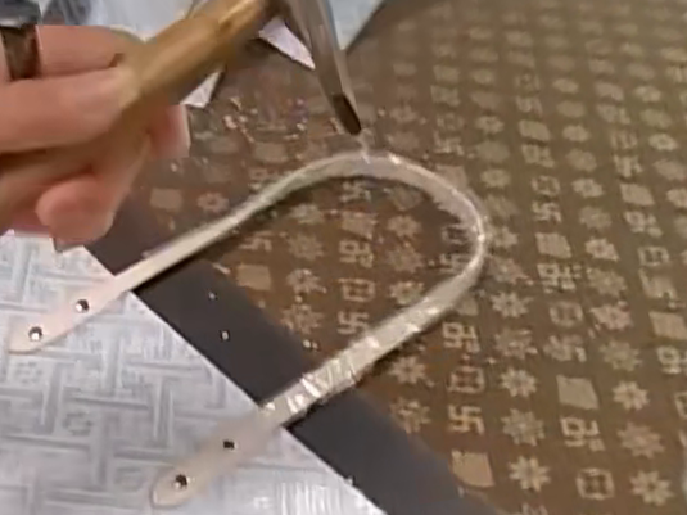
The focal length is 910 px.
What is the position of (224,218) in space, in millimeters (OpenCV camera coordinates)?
(-80, -25, 607)

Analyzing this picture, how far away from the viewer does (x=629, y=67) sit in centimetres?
84.2

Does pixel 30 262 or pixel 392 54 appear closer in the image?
pixel 30 262

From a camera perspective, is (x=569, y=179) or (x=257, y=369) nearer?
(x=257, y=369)

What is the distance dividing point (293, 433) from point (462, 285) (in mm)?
172

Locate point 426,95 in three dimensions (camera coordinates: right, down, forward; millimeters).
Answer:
(63, -124, 750)

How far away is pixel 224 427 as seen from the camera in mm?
489

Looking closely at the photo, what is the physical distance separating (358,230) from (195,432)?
21.7cm

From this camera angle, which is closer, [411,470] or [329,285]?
[411,470]

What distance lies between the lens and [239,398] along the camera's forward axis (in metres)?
0.50

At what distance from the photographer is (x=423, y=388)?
553 mm

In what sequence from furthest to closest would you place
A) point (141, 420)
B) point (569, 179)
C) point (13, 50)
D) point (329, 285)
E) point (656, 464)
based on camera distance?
point (569, 179) → point (329, 285) → point (656, 464) → point (141, 420) → point (13, 50)

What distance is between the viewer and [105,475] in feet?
1.50

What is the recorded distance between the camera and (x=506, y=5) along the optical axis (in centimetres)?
88.8

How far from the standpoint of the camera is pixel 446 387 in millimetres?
557

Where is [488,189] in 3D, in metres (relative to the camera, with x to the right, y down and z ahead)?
(0.104, -0.048, 0.702)

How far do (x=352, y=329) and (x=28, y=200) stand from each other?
28.9 cm

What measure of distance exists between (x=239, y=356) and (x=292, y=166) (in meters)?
0.19

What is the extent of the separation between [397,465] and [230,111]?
1.067ft

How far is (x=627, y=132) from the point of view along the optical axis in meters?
0.76

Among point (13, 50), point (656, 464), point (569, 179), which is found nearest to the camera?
point (13, 50)

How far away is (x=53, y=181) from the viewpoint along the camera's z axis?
0.33 meters

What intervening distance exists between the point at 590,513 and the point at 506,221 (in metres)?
0.24
